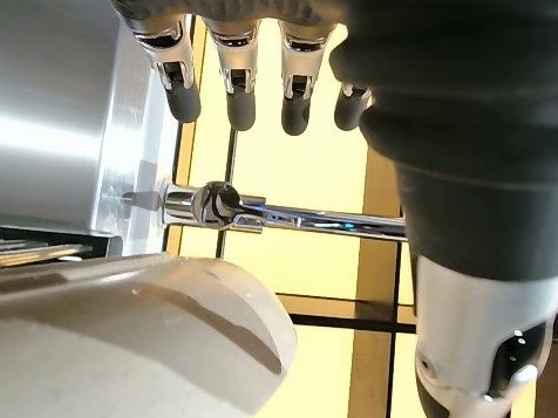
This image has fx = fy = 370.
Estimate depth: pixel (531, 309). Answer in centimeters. 6.9 cm
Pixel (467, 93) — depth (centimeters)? 5.2 cm
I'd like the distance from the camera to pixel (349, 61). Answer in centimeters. 6.0 cm
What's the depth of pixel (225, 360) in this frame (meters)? 0.088 m
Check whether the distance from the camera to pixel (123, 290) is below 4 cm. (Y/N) N
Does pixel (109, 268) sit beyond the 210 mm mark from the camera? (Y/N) N
